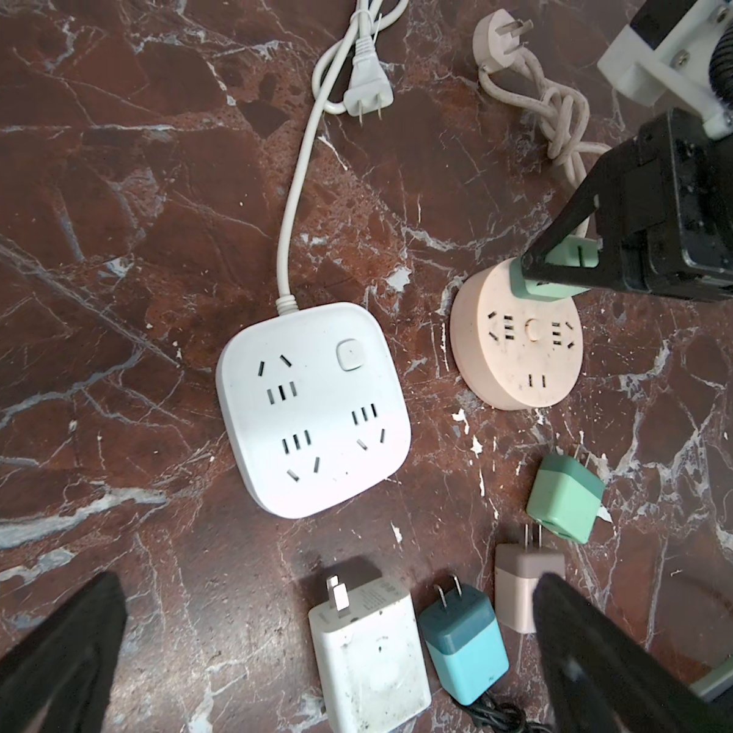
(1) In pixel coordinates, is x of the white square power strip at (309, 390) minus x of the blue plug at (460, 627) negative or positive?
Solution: negative
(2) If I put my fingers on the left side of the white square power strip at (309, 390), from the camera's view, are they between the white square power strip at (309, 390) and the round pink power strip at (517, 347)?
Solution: no
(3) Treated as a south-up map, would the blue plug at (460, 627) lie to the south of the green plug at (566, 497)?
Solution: no
